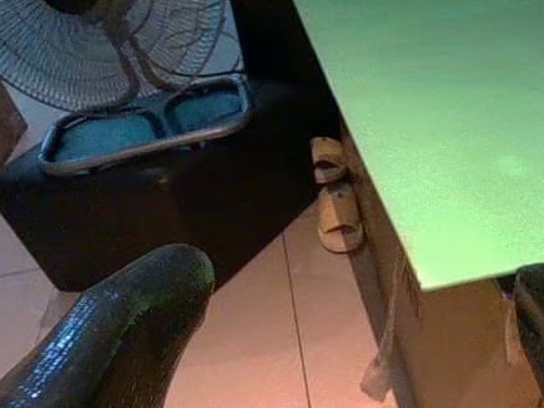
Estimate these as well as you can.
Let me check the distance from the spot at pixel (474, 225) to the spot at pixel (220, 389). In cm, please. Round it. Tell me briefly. Just about 66 centimeters.
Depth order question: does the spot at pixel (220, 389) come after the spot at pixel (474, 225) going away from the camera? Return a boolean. true
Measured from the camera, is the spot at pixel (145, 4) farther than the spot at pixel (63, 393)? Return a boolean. true
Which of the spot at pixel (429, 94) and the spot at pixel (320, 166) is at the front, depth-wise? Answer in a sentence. The spot at pixel (429, 94) is closer to the camera.
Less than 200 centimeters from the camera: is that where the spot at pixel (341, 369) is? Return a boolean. true
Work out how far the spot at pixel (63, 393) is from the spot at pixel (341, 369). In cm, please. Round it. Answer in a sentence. It's about 86 centimeters.
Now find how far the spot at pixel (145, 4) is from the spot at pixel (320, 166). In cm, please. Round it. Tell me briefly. Looks like 50 centimeters.
